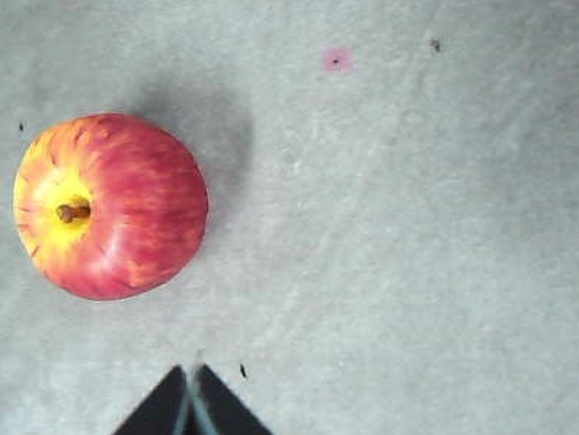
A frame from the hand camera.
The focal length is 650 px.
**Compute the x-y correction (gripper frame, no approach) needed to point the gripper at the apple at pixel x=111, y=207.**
left 2.9 cm, up 0.4 cm

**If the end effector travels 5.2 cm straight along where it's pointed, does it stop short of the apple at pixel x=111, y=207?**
yes

